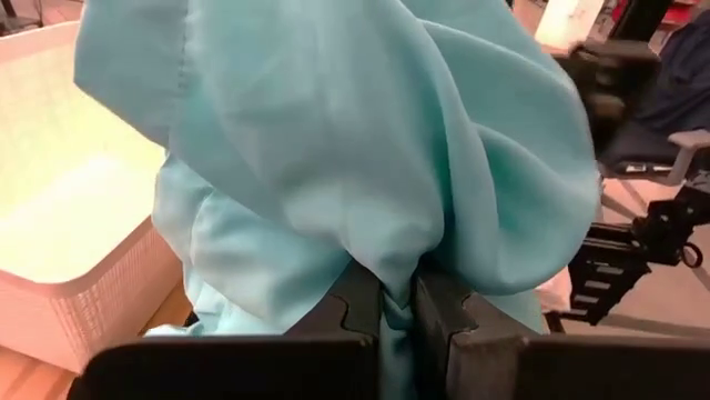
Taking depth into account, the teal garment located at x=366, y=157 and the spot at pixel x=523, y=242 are 50 millimeters apart.
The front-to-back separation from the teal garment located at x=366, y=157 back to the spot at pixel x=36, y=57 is 402 millimeters.
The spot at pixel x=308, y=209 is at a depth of 93 millimeters.
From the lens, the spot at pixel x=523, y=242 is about 98 millimeters away.
